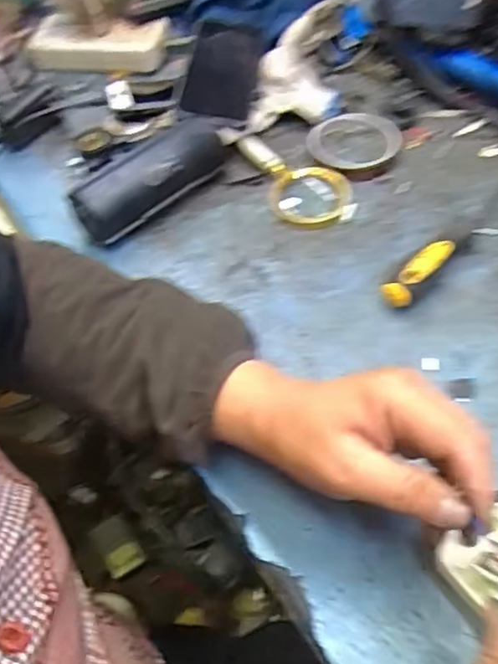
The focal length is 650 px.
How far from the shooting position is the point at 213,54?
4.990ft

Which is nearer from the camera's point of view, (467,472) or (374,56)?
(467,472)

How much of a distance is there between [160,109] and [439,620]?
0.52 m

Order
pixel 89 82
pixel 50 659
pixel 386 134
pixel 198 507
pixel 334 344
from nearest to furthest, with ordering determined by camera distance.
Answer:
pixel 50 659 < pixel 334 344 < pixel 386 134 < pixel 89 82 < pixel 198 507

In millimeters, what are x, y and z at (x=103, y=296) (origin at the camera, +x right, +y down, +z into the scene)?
(-98, -24, 444)

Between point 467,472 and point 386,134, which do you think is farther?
point 386,134

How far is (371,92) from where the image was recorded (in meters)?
0.72

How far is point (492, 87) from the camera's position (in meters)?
0.67

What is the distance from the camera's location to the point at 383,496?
33.3 cm

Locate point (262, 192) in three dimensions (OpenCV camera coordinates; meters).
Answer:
(0.013, -0.134, 0.624)

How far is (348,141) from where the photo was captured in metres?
0.67

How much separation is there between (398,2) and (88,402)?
51.0cm

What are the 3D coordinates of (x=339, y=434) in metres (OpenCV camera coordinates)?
(0.048, 0.055, 0.346)

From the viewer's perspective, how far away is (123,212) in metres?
0.57

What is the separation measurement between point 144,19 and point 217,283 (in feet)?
1.28

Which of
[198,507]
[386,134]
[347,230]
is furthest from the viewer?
[198,507]

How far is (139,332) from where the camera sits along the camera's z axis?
1.394 feet

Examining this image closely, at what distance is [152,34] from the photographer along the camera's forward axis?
2.436 feet

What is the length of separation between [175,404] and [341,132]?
39.6 centimetres

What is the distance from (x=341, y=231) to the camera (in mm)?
593

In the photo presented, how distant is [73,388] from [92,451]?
2.991 feet

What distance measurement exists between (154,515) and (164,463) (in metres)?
0.10

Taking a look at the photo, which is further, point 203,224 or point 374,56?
point 374,56
